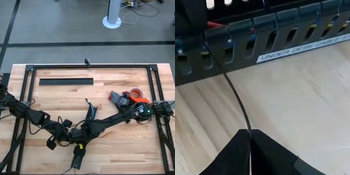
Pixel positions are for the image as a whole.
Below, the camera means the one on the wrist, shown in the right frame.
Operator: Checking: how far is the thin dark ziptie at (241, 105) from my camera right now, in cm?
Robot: 16.2 centimetres
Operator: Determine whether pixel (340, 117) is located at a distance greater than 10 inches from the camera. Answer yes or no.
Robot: No
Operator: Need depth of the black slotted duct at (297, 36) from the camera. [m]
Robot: 0.170 metres
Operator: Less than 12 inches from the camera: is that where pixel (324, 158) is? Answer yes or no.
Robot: Yes
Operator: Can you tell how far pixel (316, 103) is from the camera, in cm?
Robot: 17.2 centimetres
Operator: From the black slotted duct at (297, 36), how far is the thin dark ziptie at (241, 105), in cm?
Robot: 6.5 centimetres
